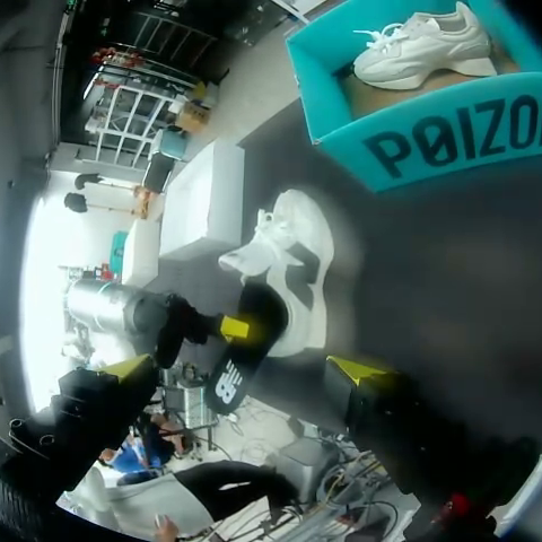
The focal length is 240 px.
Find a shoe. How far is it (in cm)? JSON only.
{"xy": [290, 248], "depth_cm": 36.2}
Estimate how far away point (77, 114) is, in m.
3.234
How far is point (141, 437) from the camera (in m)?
1.641
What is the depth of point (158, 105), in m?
2.839
